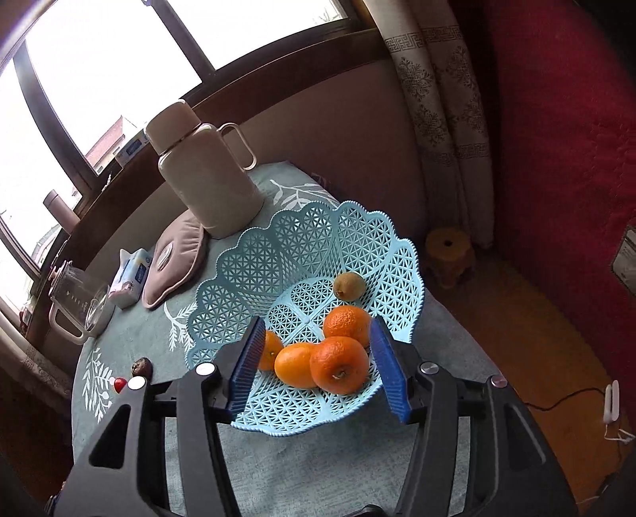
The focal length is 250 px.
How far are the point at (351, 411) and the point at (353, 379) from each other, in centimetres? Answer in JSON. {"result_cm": 2.8}
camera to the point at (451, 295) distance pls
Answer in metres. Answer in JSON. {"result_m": 0.864}
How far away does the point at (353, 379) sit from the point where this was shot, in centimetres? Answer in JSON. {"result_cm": 13.8}
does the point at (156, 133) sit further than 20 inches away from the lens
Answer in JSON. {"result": false}
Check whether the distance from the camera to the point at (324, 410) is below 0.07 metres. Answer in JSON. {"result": false}
